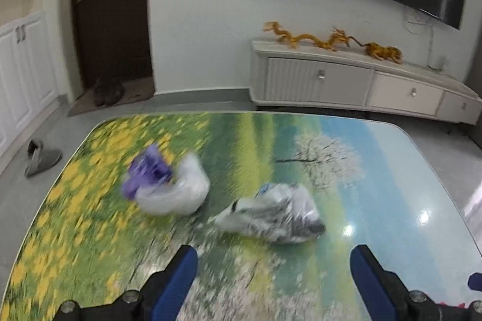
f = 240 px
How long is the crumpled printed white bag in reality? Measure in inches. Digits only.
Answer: 3.6
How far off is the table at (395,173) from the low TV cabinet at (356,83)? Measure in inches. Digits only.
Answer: 40.5
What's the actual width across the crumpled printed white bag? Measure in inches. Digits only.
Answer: 2.0
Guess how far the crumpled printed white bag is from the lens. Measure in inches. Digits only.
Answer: 7.8
